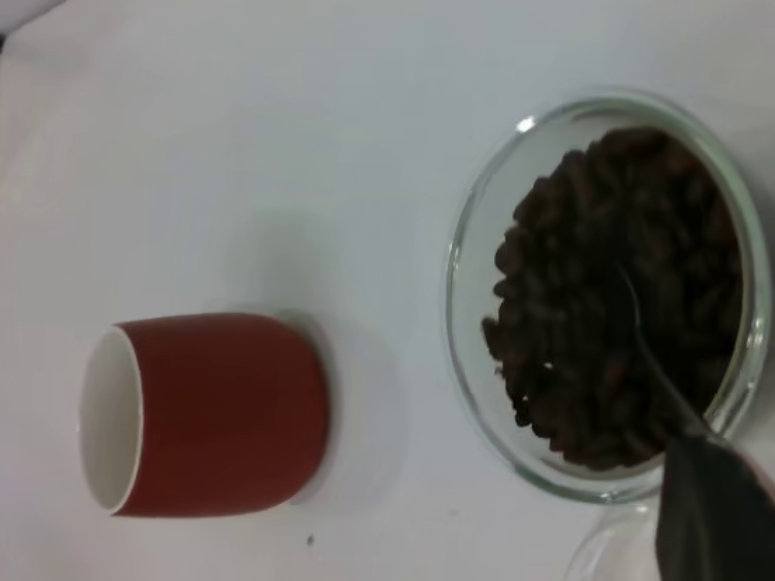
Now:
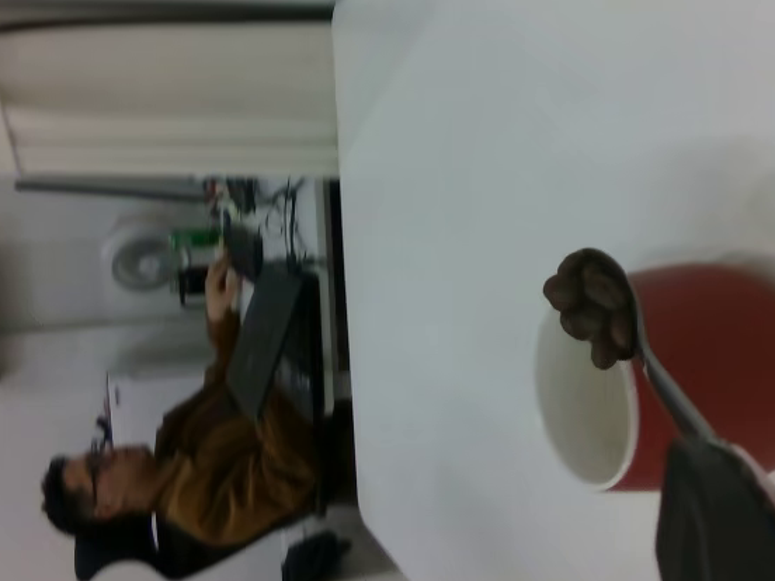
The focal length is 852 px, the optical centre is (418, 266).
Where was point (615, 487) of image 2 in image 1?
[123, 511]
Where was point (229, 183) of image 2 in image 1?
out of view
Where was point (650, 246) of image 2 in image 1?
[229, 301]
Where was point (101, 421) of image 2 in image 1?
out of view
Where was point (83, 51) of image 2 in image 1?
out of view
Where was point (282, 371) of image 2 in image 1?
out of view
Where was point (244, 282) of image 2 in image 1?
out of view
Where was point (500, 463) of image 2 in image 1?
[93, 514]
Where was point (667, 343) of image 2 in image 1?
[184, 374]
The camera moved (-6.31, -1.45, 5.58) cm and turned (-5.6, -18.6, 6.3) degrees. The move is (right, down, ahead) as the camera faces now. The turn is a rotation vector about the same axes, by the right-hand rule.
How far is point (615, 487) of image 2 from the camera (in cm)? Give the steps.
In image 1: (123, 511)
Lens distortion: small
Corrected for the turn = (123, 511) rotated by (5.6, 18.6, -6.3) degrees = (435, 427)
Disparity in x = 435 - 615 = -180 px
Pixels from centre = 435 - 418 = 17 px
Depth = (focal length * move right - pixels from centre * move ahead) / disparity = (852 * (-6.31) - 17 * 5.58) / (-180) = (-5376.12 - 94.86) / (-180) = -5470.98 / (-180) = 30.4 cm
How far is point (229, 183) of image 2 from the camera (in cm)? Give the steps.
In image 1: out of view, so can't triangulate
Depth ~ 203.2 cm
